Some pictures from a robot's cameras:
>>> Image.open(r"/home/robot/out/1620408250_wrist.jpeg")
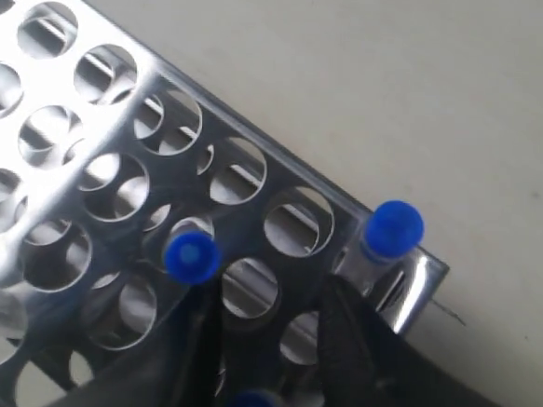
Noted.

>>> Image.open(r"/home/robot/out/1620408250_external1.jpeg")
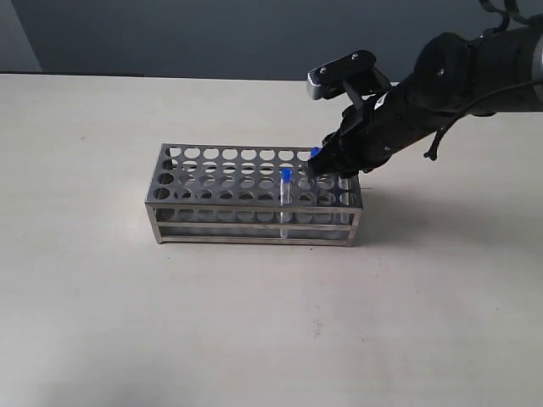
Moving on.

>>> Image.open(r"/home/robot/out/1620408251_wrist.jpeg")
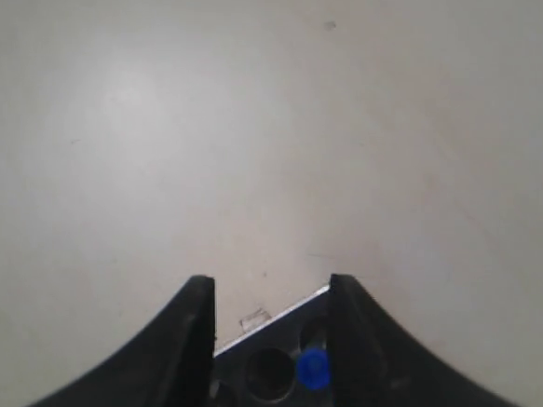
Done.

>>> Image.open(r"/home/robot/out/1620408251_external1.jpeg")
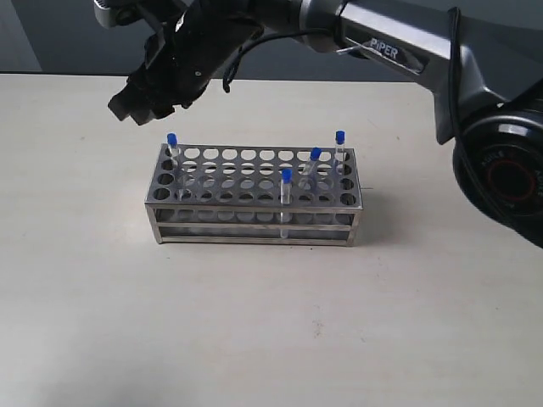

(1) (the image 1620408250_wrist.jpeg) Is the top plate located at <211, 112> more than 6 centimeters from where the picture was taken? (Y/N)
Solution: Y
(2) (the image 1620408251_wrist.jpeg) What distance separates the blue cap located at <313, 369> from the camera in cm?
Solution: The depth is 15.6 centimeters.
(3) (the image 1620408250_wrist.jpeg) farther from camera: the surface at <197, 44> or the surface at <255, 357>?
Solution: The farther one is the surface at <197, 44>.
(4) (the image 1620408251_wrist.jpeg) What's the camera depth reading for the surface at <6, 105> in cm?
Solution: 33.9 centimeters or so.
